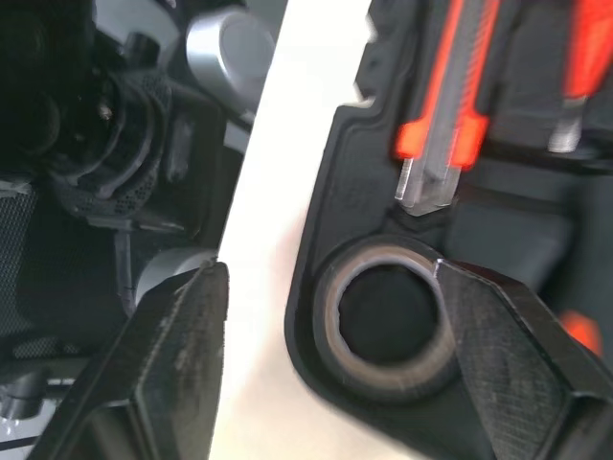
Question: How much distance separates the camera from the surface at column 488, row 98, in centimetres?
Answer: 12.1 cm

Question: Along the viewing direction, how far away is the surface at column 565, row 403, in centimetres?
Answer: 5.7 cm

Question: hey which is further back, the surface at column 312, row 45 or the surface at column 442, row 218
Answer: The surface at column 312, row 45

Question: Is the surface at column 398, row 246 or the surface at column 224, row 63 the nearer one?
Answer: The surface at column 398, row 246

